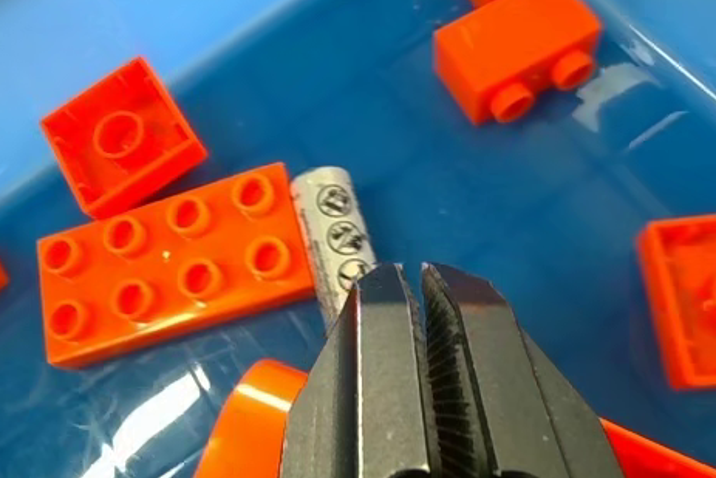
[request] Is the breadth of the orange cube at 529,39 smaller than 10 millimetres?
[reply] No
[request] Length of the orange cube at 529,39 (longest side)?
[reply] 35 millimetres
